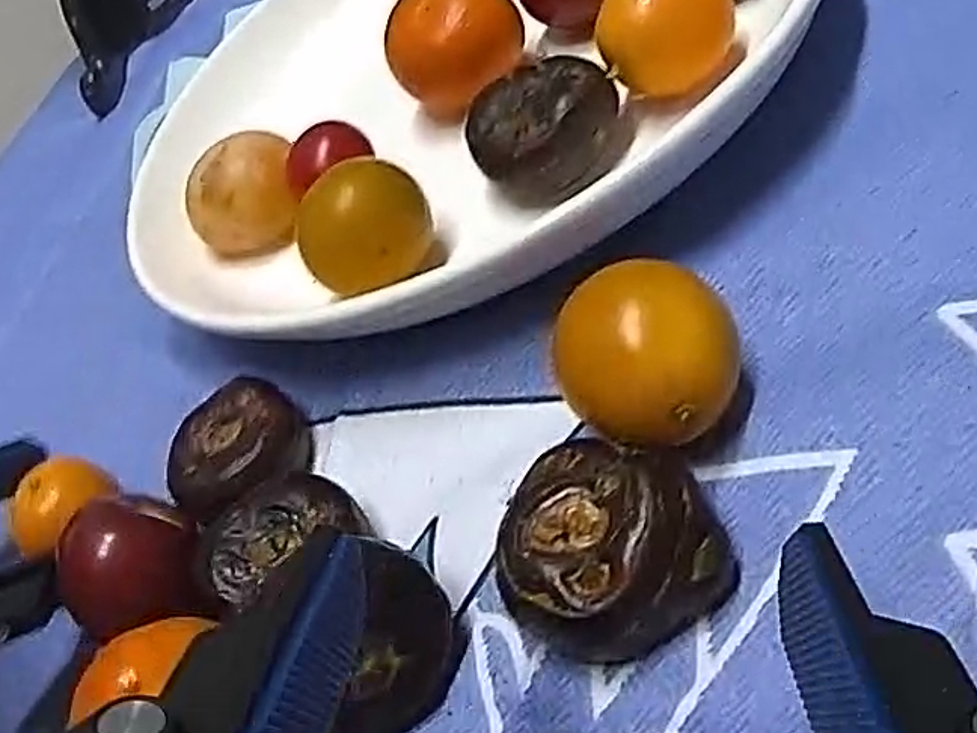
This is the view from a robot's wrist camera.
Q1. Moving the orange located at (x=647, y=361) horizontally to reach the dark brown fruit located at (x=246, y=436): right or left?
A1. left

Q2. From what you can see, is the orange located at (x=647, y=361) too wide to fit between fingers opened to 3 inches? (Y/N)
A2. N

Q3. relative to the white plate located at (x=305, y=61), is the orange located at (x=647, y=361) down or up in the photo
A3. down

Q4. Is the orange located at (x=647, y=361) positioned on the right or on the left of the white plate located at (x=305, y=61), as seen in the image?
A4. right

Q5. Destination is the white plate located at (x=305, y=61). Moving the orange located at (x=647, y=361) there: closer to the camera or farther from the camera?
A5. farther

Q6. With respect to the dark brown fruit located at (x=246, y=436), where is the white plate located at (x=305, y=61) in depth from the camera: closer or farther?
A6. farther

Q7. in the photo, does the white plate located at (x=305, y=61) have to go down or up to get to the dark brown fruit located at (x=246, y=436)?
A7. down

